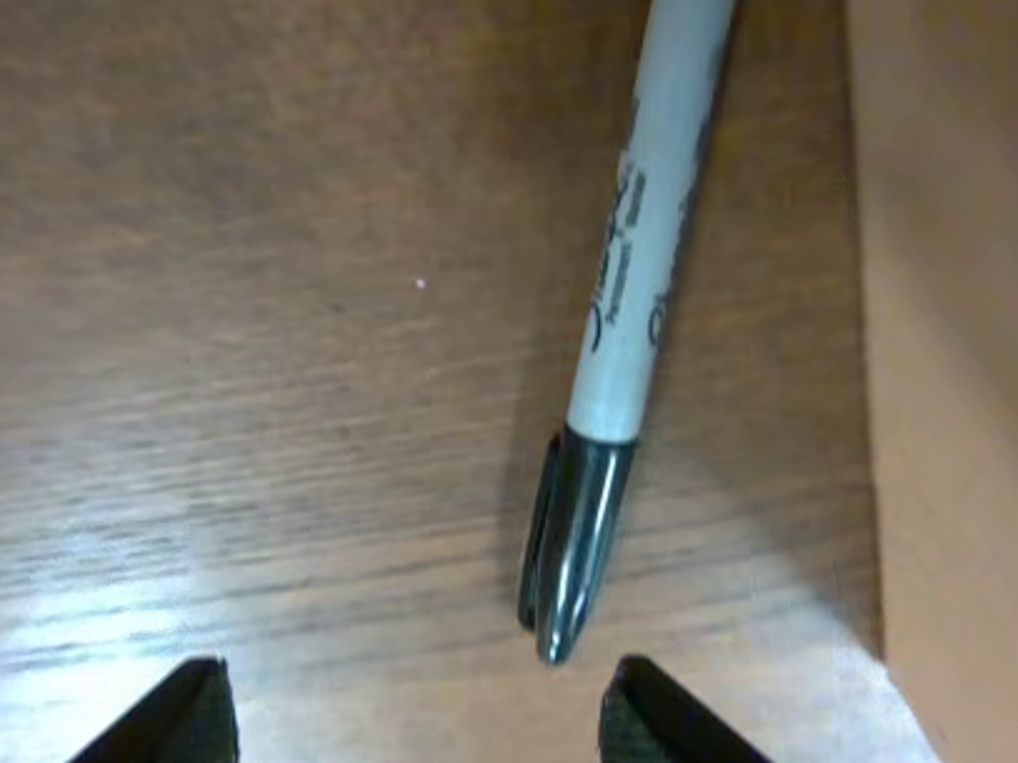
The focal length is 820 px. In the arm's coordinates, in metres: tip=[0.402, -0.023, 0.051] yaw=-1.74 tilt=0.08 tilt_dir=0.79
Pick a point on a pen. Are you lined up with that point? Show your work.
Pen: at (571, 519)
Where the gripper would land: (450, 462)
Error right in the picture ≈ 0.023 m
Error up in the picture ≈ -0.007 m
Picture right, in the arm's axes = (cos(yaw), sin(yaw)) = (cos(-1.74), sin(-1.74)) = (-0.168, -0.986)
Picture up, in the arm's axes = (-sin(yaw), cos(yaw)) = (0.986, -0.168)
Move = error right · picture right + error up · picture up = 0.023 · (-0.168, -0.986) + (-0.007) · (0.986, -0.168) = (-0.011, -0.022) m
Goal = tip + move = (0.402, -0.023) + (-0.011, -0.022) = (0.391, -0.045) m
Length of the move = √((-0.011)² + (-0.022)²) = 0.025 m
Lined up (within 0.02 m)? 0.025 ≥ 0.02, so no
